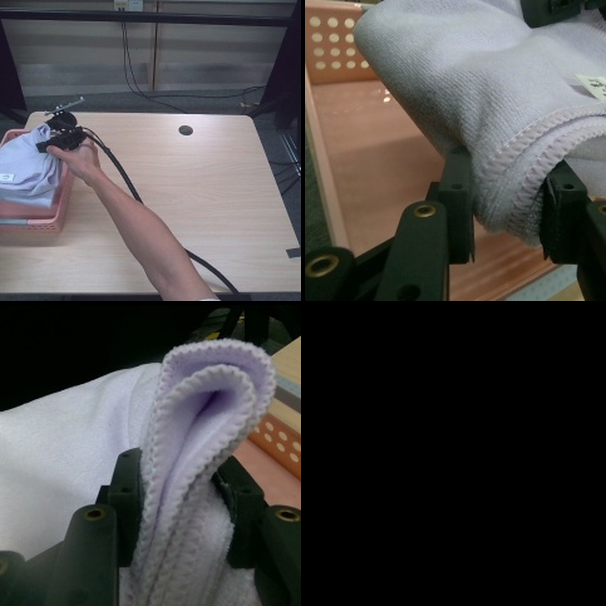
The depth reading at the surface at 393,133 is 29.6 cm.
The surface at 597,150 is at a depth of 11.8 cm.
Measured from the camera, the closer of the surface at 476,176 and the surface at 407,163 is the surface at 476,176.
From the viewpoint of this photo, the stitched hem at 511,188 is 8.5 cm away.
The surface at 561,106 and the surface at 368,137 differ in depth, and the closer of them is the surface at 561,106.
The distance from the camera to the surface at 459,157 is 9.6 cm.
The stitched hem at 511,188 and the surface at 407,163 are 20.2 cm apart.
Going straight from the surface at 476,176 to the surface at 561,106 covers 3.9 cm.
